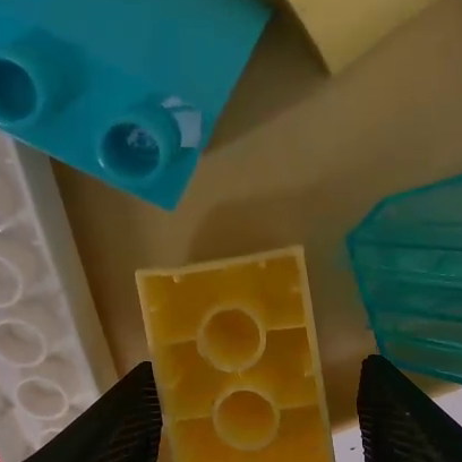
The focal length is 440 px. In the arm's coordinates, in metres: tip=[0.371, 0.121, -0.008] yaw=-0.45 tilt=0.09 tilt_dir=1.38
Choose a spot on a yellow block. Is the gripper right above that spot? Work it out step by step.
Yellow block: at (241, 373)
Where the gripper would land: (262, 384)
Gap right in the image ≈ -0.003 m
Gap up in the image ≈ 0.012 m
Image right, in the arm's axes = (cos(yaw), sin(yaw)) = (cos(-0.45), sin(-0.45)) = (0.900, -0.435)
Image up, in the arm's axes = (-sin(yaw), cos(yaw)) = (0.435, 0.900)
Move = gap right × image right + gap up × image up = -0.003 × (0.900, -0.435) + 0.012 × (0.435, 0.900) = (0.003, 0.012) m
Goal = tip + move = (0.371, 0.121) + (0.003, 0.012) = (0.374, 0.133) m
Distance to move = √(0.003² + 0.012²) = 0.012 m
Lined up (within 0.02 m)? 0.012 < 0.02, so yes
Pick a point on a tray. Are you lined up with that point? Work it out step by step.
Tray: at (341, 146)
Where the gripper would land: (262, 384)
Gap right in the image ≈ 0.016 m
Gap up in the image ≈ 0.048 m
Image right, in the arm's axes = (cos(yaw), sin(yaw)) = (cos(-0.45), sin(-0.45)) = (0.900, -0.435)
Image up, in the arm's axes = (-sin(yaw), cos(yaw)) = (0.435, 0.900)
Move = gap right × image right + gap up × image up = 0.016 × (0.900, -0.435) + 0.048 × (0.435, 0.900) = (0.035, 0.036) m
Goal = tip + move = (0.371, 0.121) + (0.035, 0.036) = (0.406, 0.157) m
Distance to move = √(0.035² + 0.036²) = 0.050 m
Lined up (within 0.02 m)? 0.050 ≥ 0.02, so no
